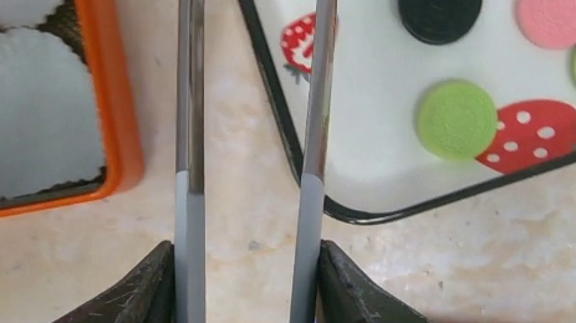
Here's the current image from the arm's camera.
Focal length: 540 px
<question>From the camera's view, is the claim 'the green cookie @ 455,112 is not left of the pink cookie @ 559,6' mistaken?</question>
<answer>yes</answer>
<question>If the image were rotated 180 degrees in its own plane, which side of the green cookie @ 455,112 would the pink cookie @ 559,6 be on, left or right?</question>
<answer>left</answer>
